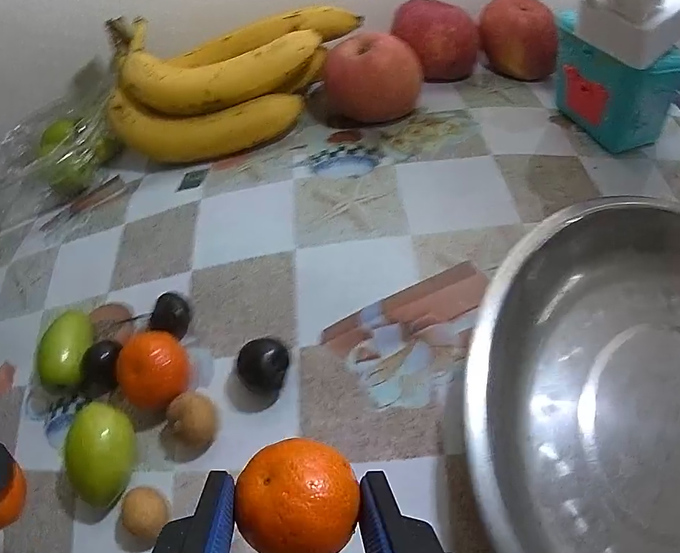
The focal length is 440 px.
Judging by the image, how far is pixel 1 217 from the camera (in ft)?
1.246

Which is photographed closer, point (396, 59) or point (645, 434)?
point (645, 434)

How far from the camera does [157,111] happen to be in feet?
1.073

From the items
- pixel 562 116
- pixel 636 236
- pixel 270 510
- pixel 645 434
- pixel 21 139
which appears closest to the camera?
pixel 270 510

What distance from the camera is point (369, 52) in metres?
0.281

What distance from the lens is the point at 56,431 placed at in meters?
0.219

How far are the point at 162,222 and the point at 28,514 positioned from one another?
0.219 m

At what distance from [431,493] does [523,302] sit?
0.096 m

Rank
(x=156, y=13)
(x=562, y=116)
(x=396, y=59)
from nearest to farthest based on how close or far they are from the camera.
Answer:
(x=396, y=59), (x=562, y=116), (x=156, y=13)

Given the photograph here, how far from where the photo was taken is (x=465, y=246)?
0.240 m

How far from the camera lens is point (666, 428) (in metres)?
0.163

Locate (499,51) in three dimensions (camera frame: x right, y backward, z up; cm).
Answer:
(13.6, -32.1, 19.5)

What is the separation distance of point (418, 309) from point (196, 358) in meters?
0.122

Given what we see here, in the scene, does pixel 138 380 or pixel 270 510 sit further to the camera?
pixel 138 380

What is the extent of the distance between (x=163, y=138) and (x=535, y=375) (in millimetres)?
305

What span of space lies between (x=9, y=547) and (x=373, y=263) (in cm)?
28.6

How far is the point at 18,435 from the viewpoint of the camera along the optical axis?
0.729 feet

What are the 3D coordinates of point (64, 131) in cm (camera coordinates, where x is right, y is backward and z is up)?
(-28.3, -38.8, 17.3)

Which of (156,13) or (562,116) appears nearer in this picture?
(562,116)

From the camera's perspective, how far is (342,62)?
0.287 metres

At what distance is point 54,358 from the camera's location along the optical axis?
214 millimetres

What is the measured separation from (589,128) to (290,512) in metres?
0.321

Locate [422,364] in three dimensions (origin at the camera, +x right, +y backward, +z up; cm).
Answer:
(4.0, -20.5, -4.1)
